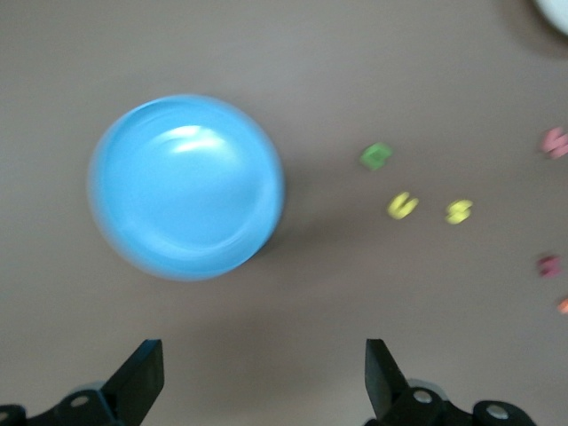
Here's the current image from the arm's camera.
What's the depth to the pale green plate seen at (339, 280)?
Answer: I can't spot any pale green plate.
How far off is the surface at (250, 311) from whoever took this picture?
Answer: around 43.5 centimeters
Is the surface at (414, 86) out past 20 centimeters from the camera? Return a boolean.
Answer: true
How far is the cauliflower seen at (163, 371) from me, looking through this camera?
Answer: I can't answer that: there isn't a cauliflower in the photo.
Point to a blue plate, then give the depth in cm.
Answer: (185, 186), 38.5 centimeters
